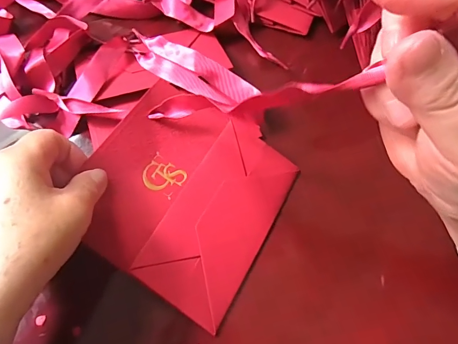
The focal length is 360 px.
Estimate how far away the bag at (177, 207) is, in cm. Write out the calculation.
Opposite edges: (253, 121), (161, 297)
Actual size ≈ 14.8 cm
Apparent size = sqrt((253 - 161)^2 + (297 - 121)^2) = 199 px
Distance = focal length * actual size / apparent size = 360 * 14.8 / 199 = 26.8 cm
